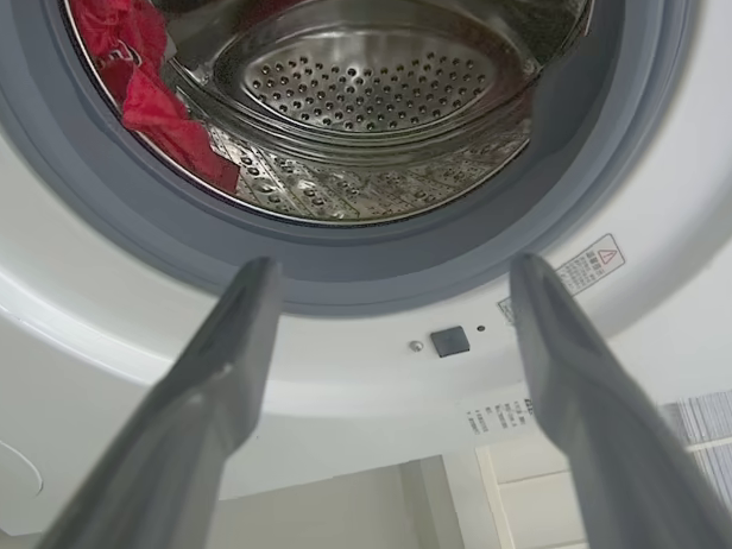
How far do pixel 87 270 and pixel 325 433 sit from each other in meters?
0.194

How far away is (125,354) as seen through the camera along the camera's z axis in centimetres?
40.7

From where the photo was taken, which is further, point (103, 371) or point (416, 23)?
point (416, 23)

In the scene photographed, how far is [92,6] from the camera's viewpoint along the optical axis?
36.3cm

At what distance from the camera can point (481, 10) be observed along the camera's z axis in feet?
2.153

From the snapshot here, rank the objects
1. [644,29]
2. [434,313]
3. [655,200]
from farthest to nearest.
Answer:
[434,313], [655,200], [644,29]

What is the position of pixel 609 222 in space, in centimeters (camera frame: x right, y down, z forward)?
(14.1, -3.0, 32.7)

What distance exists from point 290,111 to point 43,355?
0.450m

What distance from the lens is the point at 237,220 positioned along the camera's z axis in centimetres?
40.3

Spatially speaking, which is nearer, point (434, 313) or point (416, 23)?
point (434, 313)

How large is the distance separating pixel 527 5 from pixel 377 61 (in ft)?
0.624

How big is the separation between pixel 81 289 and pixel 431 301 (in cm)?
22.4

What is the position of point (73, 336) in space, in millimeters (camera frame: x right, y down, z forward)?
(-190, 40, 393)

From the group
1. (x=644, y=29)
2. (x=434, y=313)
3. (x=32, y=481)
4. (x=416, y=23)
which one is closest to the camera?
(x=644, y=29)

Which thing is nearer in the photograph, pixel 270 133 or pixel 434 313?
pixel 434 313

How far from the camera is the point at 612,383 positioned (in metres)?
0.078

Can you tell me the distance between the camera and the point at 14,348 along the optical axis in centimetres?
39.3

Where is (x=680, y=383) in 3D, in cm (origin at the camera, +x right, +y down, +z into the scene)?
(20.8, 7.2, 37.6)

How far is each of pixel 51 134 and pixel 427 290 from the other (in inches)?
9.00

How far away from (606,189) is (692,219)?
55mm

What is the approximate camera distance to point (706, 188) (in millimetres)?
304

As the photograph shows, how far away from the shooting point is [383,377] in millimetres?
417

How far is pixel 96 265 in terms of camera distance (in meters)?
0.374
